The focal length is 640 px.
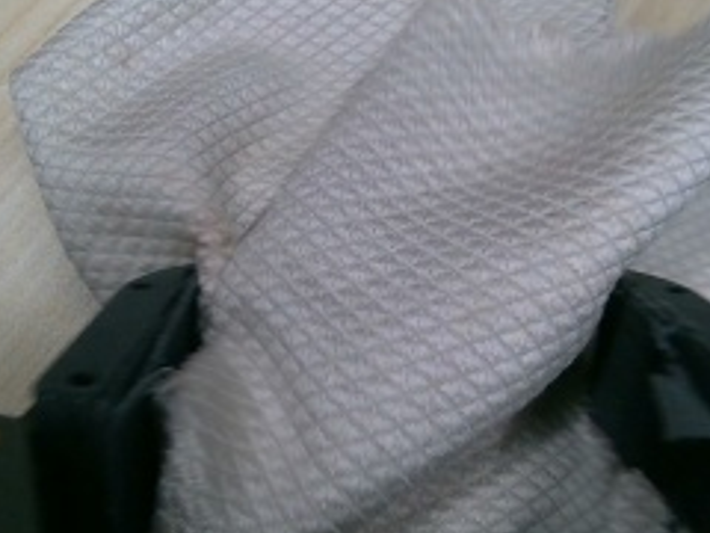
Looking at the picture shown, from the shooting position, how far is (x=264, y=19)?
0.347ft

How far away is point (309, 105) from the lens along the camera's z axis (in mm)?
101

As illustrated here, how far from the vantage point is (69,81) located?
95mm

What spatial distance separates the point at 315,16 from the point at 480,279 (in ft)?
0.190

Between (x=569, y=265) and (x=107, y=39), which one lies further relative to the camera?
(x=107, y=39)

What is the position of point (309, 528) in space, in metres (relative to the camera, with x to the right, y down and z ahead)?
(-0.005, 0.026, 0.063)

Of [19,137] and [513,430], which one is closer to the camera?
[513,430]

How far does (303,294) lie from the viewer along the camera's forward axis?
0.077 metres

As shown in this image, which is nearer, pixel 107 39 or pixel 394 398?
pixel 394 398

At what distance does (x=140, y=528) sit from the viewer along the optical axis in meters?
0.063

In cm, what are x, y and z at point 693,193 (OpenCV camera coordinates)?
(4.2, -0.9, 8.1)

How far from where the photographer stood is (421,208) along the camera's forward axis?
82mm

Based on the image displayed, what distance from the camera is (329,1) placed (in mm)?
108

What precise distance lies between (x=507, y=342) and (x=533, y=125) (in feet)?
0.113

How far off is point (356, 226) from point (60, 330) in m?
0.058

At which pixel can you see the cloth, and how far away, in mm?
[427,149], 88 mm

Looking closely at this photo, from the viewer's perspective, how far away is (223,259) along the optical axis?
8.6cm

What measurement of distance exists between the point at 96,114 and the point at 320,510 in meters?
0.066
